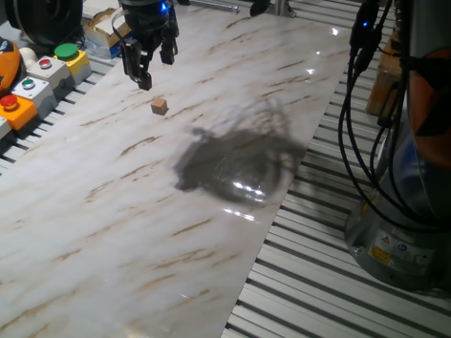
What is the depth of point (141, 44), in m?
0.754
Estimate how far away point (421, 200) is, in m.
0.662
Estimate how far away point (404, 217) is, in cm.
68.0
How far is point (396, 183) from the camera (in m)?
0.686
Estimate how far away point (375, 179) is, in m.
0.728
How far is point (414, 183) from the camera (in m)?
0.670
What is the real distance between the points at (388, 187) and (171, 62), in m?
0.466
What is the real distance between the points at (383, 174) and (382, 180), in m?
0.011
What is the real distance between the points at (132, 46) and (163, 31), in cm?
8.1
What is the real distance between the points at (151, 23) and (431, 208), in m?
0.529
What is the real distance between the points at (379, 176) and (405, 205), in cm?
6.6
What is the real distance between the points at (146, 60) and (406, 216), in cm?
50.1
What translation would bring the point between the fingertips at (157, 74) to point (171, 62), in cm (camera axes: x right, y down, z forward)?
2.6, -2.9, 2.0
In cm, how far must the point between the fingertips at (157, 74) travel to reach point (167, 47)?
5.7
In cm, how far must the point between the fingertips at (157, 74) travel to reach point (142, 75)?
6.2
